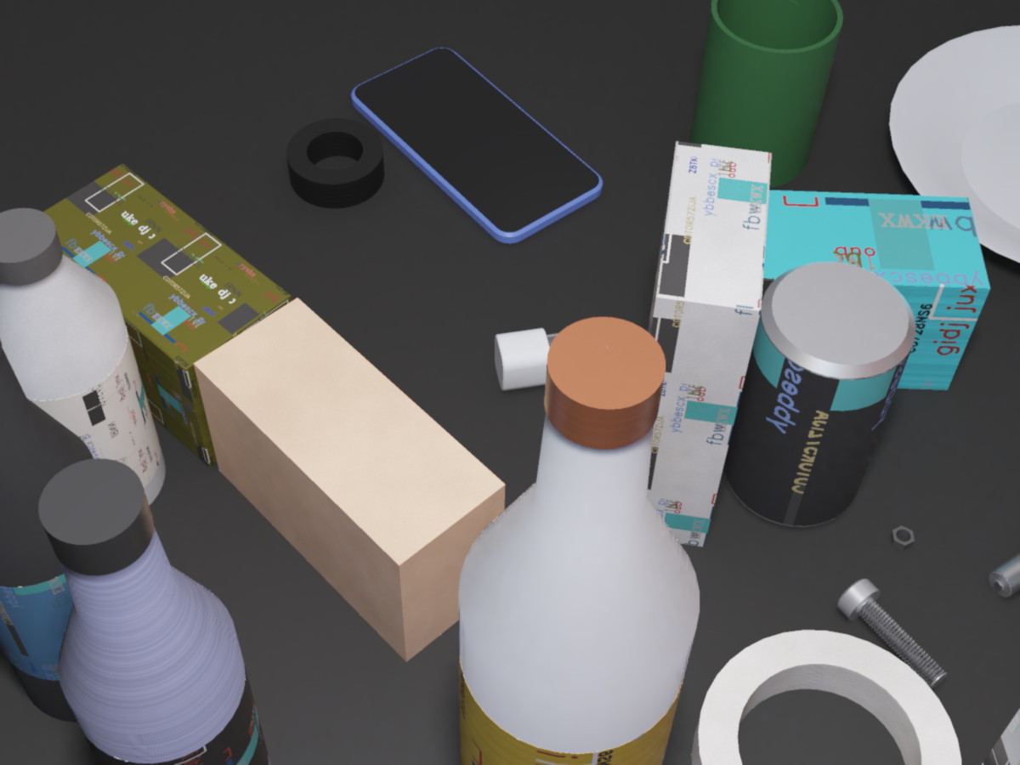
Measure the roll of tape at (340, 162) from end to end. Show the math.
Physical size ≈ 5.3 cm
Opposite edges: (288, 167), (382, 159)
Size in pixels = √((382 - 288)² + (167 - 159)²) = 94 px
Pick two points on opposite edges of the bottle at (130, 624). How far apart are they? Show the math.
Physical size ≈ 5.3 cm
Opposite edges: (61, 643), (220, 601)
Size in pixels = √((220 - 61)² + (643 - 601)²) = 164 px
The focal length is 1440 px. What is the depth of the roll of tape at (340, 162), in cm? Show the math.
Distance from the camera = focal length × physical size / size in pixels = 1440 × 5.3 / 94 = 81.2 cm
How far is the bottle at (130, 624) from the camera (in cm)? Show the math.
Distance from the camera = focal length × physical size / size in pixels = 1440 × 5.3 / 164 = 46.5 cm
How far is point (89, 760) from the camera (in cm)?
61.0
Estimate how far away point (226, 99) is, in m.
0.87
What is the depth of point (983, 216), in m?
0.81
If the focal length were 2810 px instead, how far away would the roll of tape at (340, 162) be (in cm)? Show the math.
Distance from the camera = focal length × physical size / size in pixels = 2810 × 5.3 / 94 = 158.4 cm
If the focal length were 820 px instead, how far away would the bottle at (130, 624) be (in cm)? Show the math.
Distance from the camera = focal length × physical size / size in pixels = 820 × 5.3 / 164 = 26.5 cm
